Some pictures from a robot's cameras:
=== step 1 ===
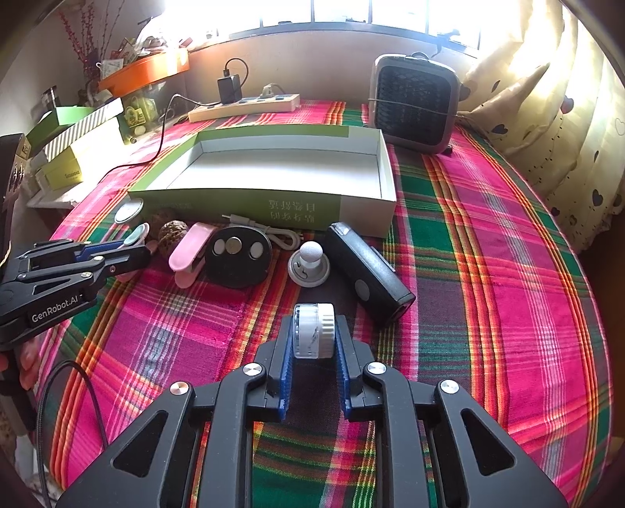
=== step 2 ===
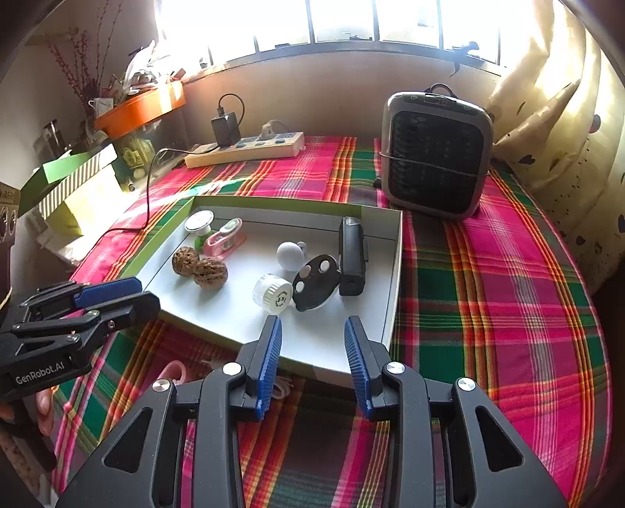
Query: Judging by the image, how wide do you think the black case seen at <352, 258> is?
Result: 20 mm.
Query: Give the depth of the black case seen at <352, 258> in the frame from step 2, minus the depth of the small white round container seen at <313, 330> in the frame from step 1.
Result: 76 mm.
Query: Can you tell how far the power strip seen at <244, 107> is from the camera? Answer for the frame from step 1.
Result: 415 mm.
